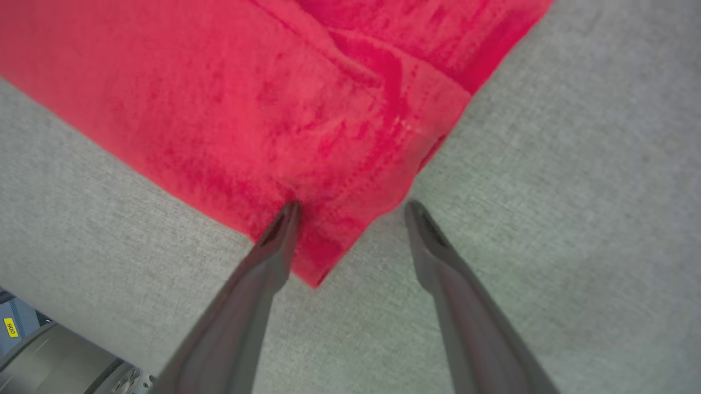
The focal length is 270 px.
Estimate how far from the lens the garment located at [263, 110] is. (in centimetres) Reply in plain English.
Approximately 9 cm.
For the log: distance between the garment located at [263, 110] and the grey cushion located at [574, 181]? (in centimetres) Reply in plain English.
11 cm
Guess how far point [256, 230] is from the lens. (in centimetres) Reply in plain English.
The depth is 10 cm.
